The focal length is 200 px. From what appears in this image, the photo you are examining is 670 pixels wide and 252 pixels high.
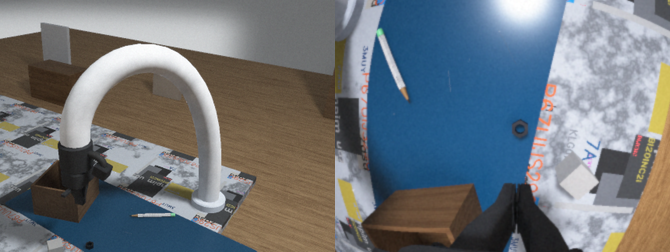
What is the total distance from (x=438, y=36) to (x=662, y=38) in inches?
10.19

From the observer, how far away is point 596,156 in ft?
0.655

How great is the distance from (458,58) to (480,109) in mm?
61

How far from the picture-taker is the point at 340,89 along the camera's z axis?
9.24 inches

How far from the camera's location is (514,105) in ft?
0.665

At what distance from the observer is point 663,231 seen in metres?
0.877

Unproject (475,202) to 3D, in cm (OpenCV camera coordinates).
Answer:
(-3.4, 8.9, 21.8)

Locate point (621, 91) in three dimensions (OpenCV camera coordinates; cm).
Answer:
(12.6, -4.1, 18.2)

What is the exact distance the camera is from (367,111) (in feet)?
0.761

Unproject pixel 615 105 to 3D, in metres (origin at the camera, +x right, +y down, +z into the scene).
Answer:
(0.121, -0.025, 0.186)

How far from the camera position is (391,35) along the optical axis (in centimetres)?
20.8

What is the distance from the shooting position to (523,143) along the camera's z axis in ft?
0.685

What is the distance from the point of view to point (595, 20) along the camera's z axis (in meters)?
0.173

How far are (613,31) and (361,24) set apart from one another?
1.081 feet

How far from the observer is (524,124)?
19.6 centimetres

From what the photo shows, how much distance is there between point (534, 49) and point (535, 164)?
0.124 meters

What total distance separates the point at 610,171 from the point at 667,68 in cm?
14.8
